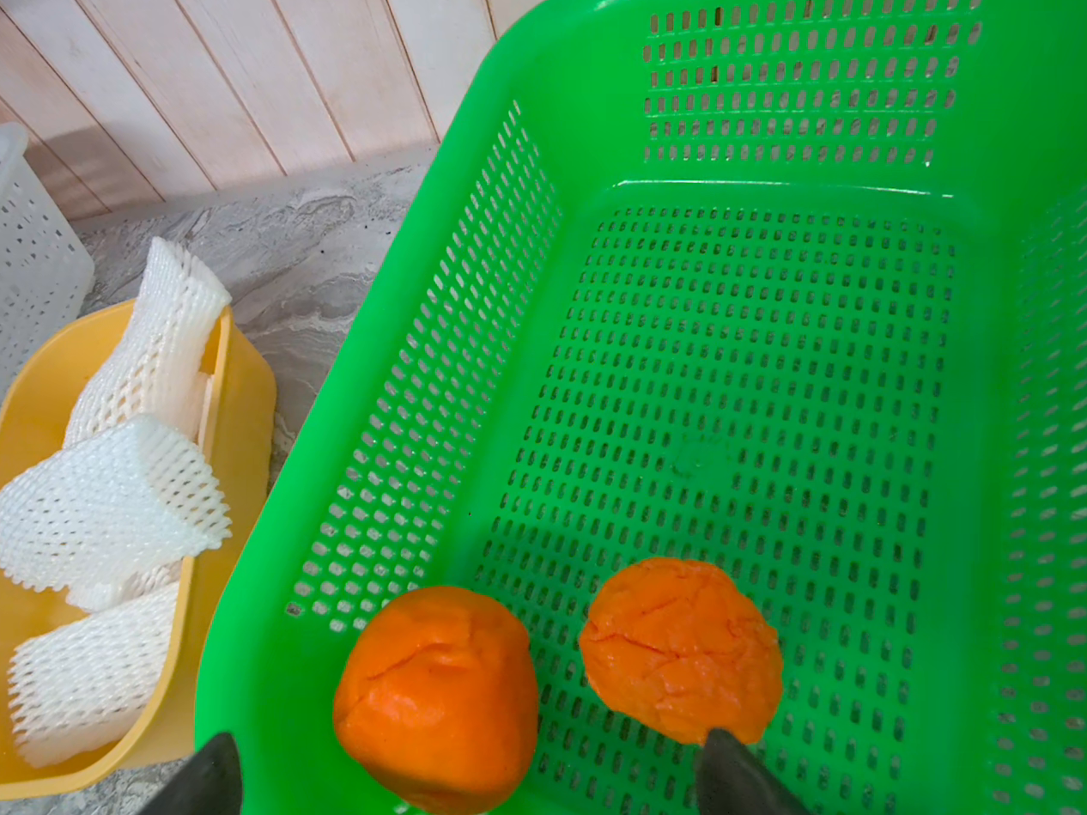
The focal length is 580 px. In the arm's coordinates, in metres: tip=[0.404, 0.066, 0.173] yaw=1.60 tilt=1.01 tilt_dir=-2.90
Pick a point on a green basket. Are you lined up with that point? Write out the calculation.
Green basket: pixel (799, 72)
Going straight down, the gripper lands at: (607, 777)
Error right in the picture ≈ 0.122 m
Error up in the picture ≈ 0.260 m
Picture right, in the arm's axes = (cos(yaw), sin(yaw)) = (cos(1.60), sin(1.60)) = (-0.029, 1.000)
Picture up, in the arm's axes = (-sin(yaw), cos(yaw)) = (-1.000, -0.029)
Move = error right × picture right + error up × picture up = 0.122 × (-0.029, 1.000) + 0.260 × (-1.000, -0.029) = (-0.264, 0.114) m
Goal = tip + move = (0.404, 0.066) + (-0.264, 0.114) = (0.140, 0.180) m
Distance to move = √((-0.264)² + 0.114²) = 0.288 m
Lined up (within 0.02 m)? 0.288 ≥ 0.02, so no
